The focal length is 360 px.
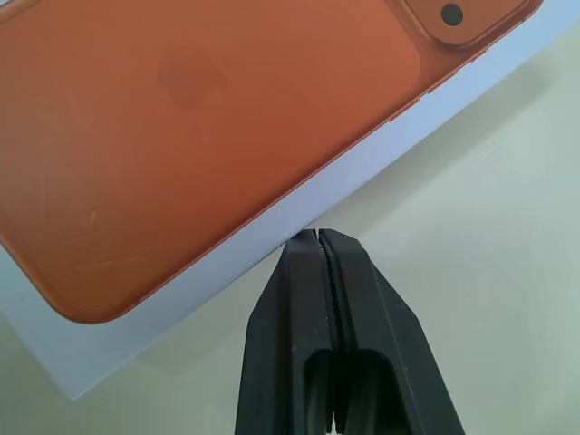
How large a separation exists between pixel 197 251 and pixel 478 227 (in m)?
0.107

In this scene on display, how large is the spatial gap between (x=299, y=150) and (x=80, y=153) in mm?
58

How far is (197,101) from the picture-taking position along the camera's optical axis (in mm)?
97

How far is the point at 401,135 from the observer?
0.097 meters

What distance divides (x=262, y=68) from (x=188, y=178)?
0.120ft

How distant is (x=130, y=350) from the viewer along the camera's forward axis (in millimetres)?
86

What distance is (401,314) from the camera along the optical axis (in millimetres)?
67

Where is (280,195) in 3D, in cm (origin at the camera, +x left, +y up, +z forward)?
(0.1, 0.6, 9.7)

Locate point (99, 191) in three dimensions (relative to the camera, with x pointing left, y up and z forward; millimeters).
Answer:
(48, 7, 92)

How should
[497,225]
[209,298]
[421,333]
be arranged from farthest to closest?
[497,225] > [209,298] > [421,333]

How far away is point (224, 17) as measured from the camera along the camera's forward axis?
0.098m

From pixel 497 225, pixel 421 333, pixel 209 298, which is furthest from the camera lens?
pixel 497 225

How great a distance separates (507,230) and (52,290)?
154 millimetres

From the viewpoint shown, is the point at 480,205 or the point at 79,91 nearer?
the point at 79,91

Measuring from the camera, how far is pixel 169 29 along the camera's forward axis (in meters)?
0.097

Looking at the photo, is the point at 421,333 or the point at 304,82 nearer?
the point at 421,333

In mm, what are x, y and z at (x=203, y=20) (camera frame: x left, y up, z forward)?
(22, 54, 98)

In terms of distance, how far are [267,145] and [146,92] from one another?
3.6 centimetres

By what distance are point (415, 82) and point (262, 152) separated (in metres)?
0.049

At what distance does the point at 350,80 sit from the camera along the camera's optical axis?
0.100 metres

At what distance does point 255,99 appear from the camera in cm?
9.8

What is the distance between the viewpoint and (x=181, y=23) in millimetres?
97

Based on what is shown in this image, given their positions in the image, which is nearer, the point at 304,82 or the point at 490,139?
the point at 304,82
